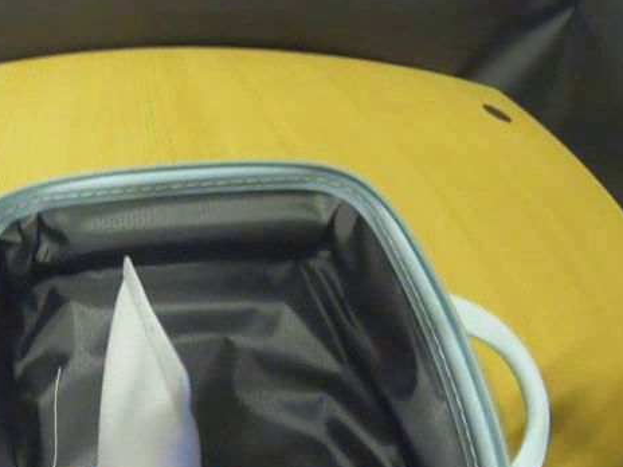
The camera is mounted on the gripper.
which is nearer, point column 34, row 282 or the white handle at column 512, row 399 point column 34, row 282
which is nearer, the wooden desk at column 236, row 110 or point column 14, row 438 point column 14, row 438
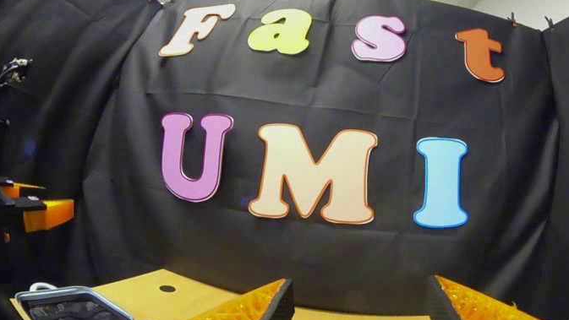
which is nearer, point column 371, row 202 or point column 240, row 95 point column 371, row 202
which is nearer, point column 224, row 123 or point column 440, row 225 point column 440, row 225
